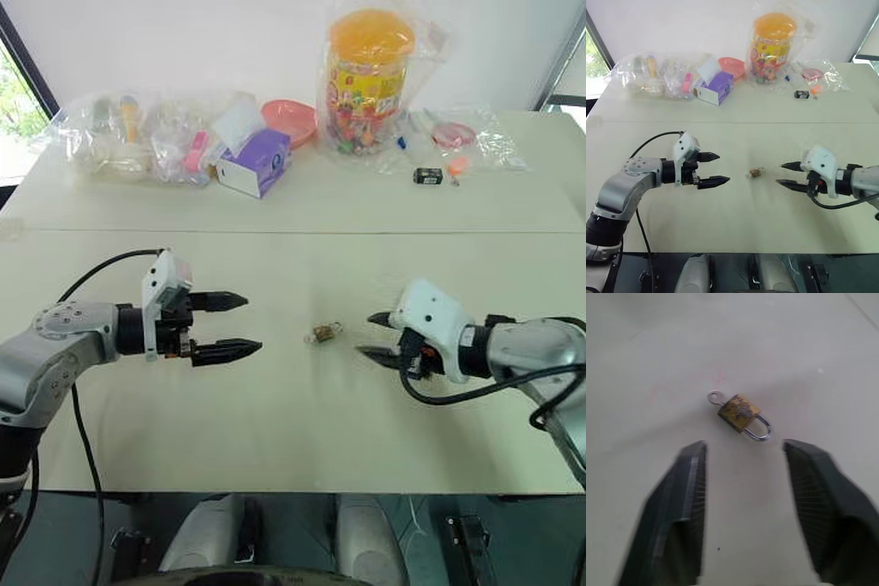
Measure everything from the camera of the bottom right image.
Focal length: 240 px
distance from the brass padlock at (x=741, y=411) to the point at (x=715, y=365) is roughly 5.0 cm
The point at (x=710, y=395) is at a depth of 17.9 cm.
As far as I can tell, the point at (x=698, y=416) is 17.0 cm from the camera.
Measured point to point, the point at (x=698, y=416) and the point at (x=710, y=395) are 2.0 cm apart.
